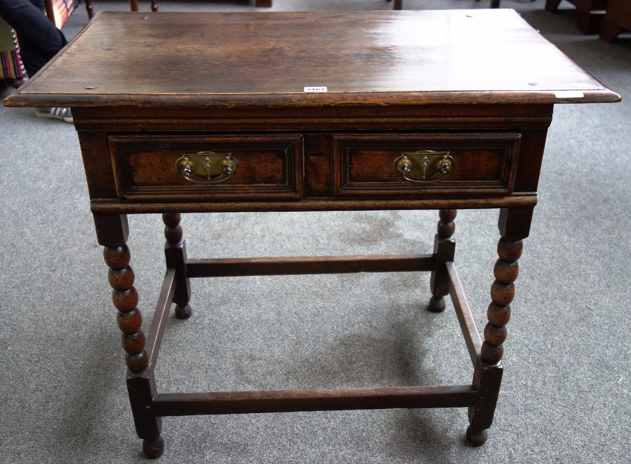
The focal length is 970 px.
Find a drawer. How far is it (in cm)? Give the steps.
Position in the image: (204, 157)
Endpoints: (114, 166), (301, 169)
Size in the image = sqrt((301 - 114)^2 + (169 - 166)^2) = 187 px
True size ≈ 27.1 cm
Depth = focal length * true size / size in the image = 970 * 27.1 / 187 = 140.6 cm
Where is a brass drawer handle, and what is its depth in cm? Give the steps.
Position in the image: (207, 167)
Endpoints: (175, 167), (238, 167)
Size in the image = 238 - 175 = 63 px
True size ≈ 9.0 cm
Depth = focal length * true size / size in the image = 970 * 9.0 / 63 = 138.6 cm
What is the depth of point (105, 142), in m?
1.38
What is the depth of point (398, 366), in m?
1.83
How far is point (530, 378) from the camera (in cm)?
179.5
